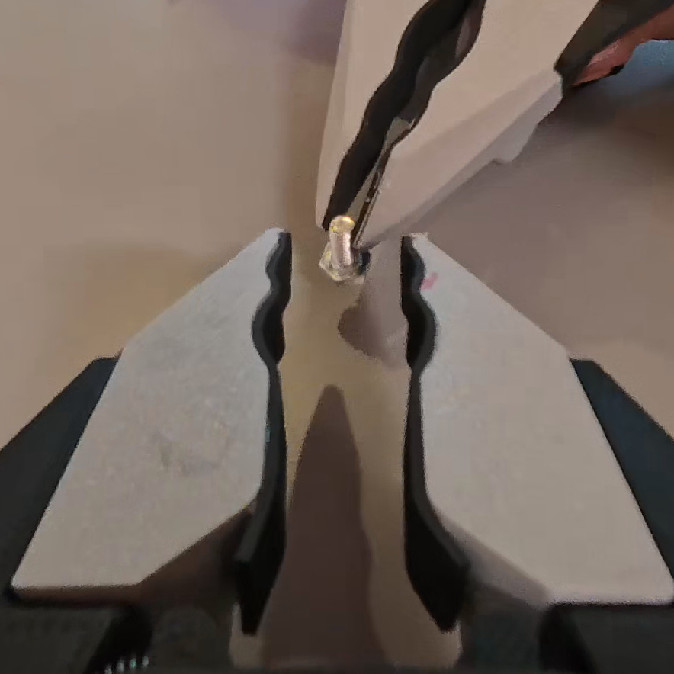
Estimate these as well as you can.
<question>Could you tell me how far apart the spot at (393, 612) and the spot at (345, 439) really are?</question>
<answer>4.6 centimetres</answer>
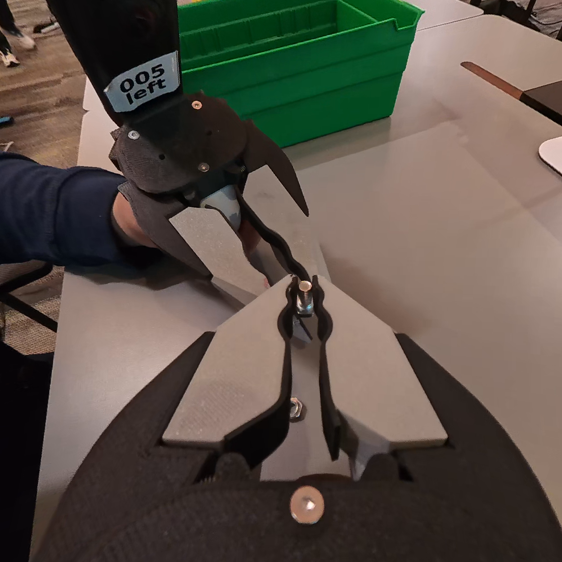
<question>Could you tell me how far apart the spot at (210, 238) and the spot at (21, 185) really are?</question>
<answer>25.0 centimetres</answer>
